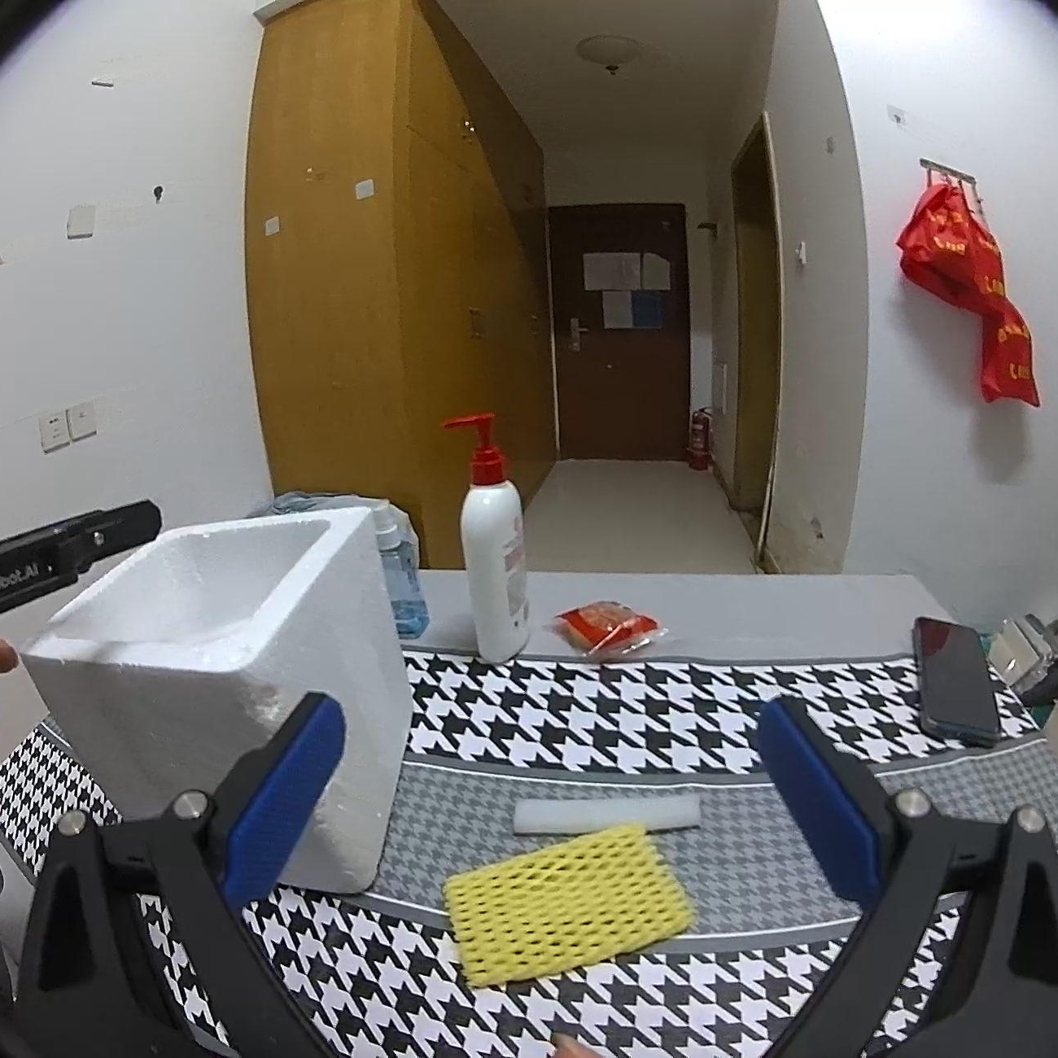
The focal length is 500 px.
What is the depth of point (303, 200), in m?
1.13
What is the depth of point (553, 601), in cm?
49.8
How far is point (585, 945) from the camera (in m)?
0.18
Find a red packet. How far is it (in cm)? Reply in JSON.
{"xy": [606, 627], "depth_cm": 40.9}
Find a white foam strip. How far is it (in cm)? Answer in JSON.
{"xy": [606, 815], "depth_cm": 25.4}
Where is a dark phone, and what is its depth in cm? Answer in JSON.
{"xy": [952, 680], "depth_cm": 30.3}
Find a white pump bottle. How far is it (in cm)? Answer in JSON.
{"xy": [496, 562], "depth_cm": 37.4}
